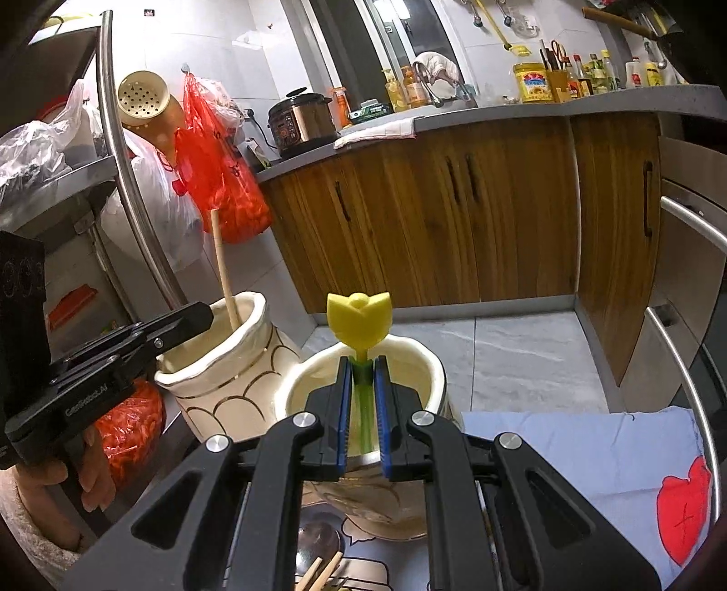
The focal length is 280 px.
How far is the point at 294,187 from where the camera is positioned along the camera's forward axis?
999 millimetres

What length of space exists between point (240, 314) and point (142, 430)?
0.352 metres

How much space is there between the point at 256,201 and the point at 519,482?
96.7cm

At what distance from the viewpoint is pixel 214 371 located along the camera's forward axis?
111 millimetres

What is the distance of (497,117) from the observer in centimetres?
63.0

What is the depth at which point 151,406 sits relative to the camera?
35.0 cm

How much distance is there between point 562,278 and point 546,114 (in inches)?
23.14

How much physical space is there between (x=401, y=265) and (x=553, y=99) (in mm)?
1027

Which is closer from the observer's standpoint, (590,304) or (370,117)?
(590,304)

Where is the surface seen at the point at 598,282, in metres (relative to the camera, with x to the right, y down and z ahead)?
(0.726, -0.051, 0.621)

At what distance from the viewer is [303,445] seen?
0.234 feet

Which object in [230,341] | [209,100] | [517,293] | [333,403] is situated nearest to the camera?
[333,403]

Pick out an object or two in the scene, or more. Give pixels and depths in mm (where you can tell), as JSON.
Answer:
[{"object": "steel rack post", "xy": [132, 182], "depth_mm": 312}, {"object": "spoon", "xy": [318, 546]}, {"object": "light blue cloth", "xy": [568, 450], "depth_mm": 141}]

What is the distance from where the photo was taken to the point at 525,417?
0.599ft

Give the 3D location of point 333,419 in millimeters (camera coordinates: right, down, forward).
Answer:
(-8, 38, 81)

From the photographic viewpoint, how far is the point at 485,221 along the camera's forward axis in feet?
2.779

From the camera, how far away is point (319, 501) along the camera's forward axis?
0.158 metres

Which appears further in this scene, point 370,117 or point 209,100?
point 370,117
